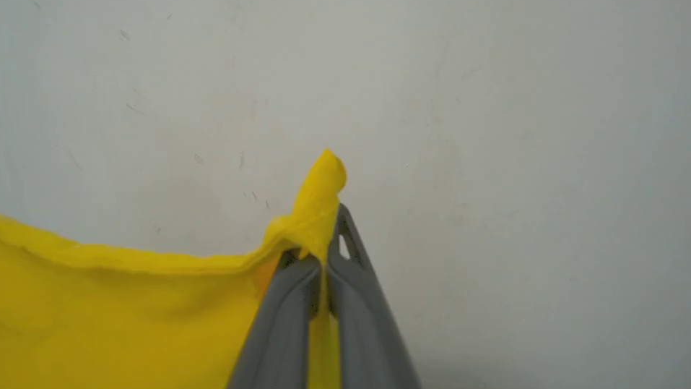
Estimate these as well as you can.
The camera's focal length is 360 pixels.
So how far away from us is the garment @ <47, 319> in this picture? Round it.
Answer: About 16 centimeters.
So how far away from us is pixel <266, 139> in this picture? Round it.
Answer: About 46 centimeters.
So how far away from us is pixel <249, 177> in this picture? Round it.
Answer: About 49 centimeters.
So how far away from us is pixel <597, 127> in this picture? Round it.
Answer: About 42 centimeters.
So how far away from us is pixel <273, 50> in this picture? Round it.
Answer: About 41 centimeters.
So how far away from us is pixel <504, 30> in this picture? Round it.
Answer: About 38 centimeters.
